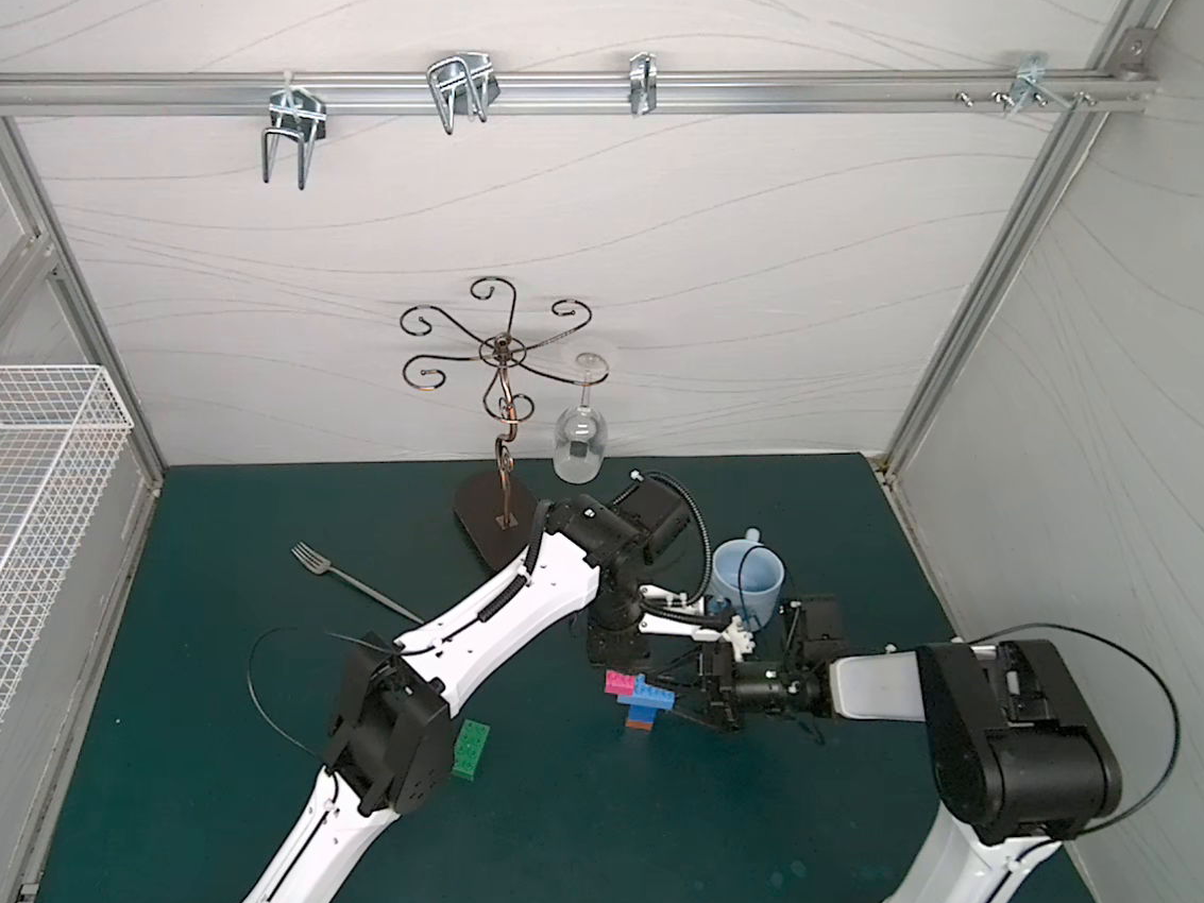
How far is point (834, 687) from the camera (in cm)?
74.0
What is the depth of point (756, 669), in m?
0.869
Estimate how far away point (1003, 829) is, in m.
0.517
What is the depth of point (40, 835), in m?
0.901
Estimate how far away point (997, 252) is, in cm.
98.6
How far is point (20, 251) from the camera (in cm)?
91.7
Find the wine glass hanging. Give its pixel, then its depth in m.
(581, 441), 1.003 m
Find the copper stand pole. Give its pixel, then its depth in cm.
(503, 356), 91.6 cm
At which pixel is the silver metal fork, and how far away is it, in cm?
(311, 559), 113.3 cm
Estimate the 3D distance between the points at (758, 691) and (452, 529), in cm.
51.1
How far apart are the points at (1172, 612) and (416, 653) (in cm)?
75.1
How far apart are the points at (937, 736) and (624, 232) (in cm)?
68.0
